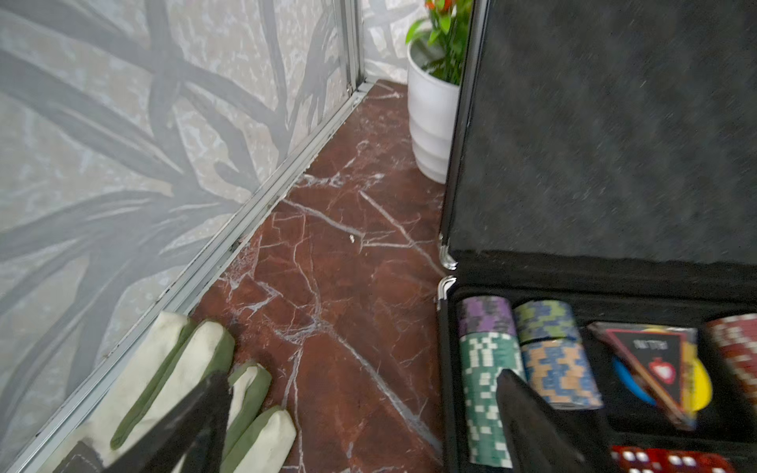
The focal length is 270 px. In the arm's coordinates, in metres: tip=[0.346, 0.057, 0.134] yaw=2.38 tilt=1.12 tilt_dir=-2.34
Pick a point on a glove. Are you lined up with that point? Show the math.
Glove: at (160, 365)
Spot straight below the gripper: (376, 417)
Error right in the picture ≈ -0.159 m
Error up in the picture ≈ 0.029 m
Picture right, in the arm's axes = (cos(yaw), sin(yaw)) = (cos(2.38), sin(2.38)) = (-0.724, 0.690)
Picture up, in the arm's axes = (-sin(yaw), cos(yaw)) = (-0.690, -0.724)
Move = error right × picture right + error up × picture up = -0.159 × (-0.724, 0.690) + 0.029 × (-0.690, -0.724) = (0.095, -0.131) m
Target = tip + move = (0.346, 0.057) + (0.095, -0.131) = (0.441, -0.074) m
Distance to move = √(0.095² + (-0.131)²) = 0.162 m
Lined up (within 0.02 m)? 0.162 ≥ 0.02, so no
